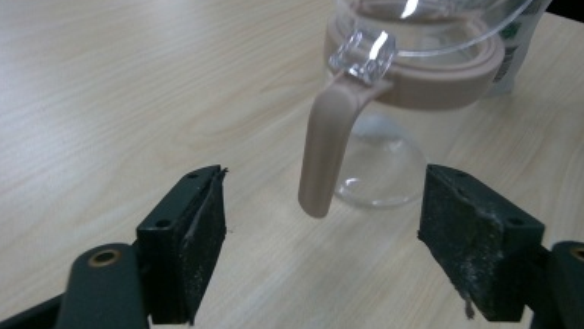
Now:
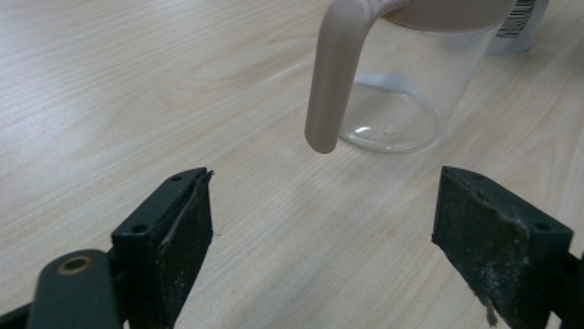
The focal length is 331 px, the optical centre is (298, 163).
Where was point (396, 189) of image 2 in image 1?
[388, 247]
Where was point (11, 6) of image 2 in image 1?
[10, 60]
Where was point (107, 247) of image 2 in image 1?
hidden
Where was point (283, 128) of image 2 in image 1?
[278, 184]
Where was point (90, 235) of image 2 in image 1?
hidden
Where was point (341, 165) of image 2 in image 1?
[334, 222]
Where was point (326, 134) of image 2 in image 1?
[318, 204]
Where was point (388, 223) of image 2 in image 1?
[381, 283]
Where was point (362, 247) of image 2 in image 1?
[356, 311]
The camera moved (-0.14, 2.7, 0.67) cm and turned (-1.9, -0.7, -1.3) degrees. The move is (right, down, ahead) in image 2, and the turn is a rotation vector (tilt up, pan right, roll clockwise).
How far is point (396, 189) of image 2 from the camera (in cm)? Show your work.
Match in image 1: (388, 247)
Lens distortion: small
With the camera's turn undone = (388, 247) rotated by (1.9, 0.7, 1.3) degrees = (390, 238)
Disparity in y = 238 - 189 = 49 px
Pixels from centre = 238 - 163 = 75 px
Depth = (focal length × move down - pixels from centre × move ahead) / disparity = (331 × 2.7 - 75 × 0.67) / 49 = (893.7 - 50.25) / 49 = 843.45 / 49 = 17.2 cm
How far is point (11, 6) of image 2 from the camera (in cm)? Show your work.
Match in image 1: (10, 60)
Lens distortion: small
With the camera's turn undone = (10, 60) rotated by (1.9, 0.7, 1.3) degrees = (16, 42)
Disparity in y = 42 - 6 = 36 px
Pixels from centre = 42 - 163 = -121 px
Depth = (focal length × move down - pixels from centre × move ahead) / disparity = (331 × 2.7 - (-121) × 0.67) / 36 = (893.7 - (-81.07)) / 36 = 974.77 / 36 = 27.1 cm
